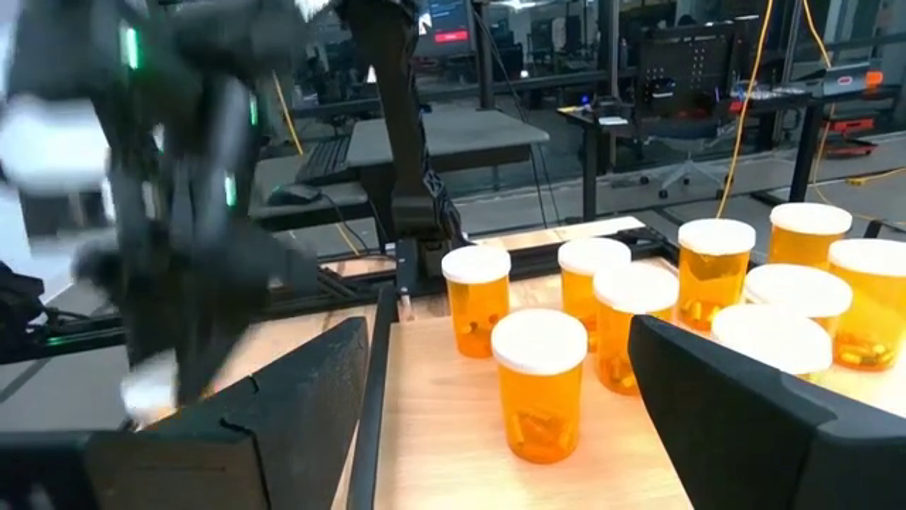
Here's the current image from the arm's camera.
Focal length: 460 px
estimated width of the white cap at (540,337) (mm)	45
